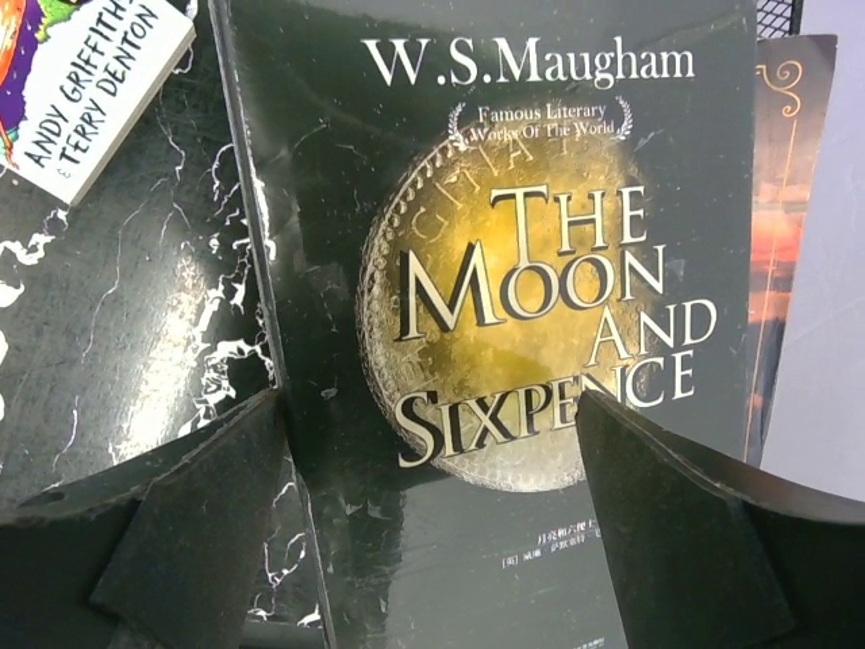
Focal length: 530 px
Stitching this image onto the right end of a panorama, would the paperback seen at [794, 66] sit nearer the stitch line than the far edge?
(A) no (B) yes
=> A
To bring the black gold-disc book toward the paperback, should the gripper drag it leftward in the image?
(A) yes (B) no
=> B
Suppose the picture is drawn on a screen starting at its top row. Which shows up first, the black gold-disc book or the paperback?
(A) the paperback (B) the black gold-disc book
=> A
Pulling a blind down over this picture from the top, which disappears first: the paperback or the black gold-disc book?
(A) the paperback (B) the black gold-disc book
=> A
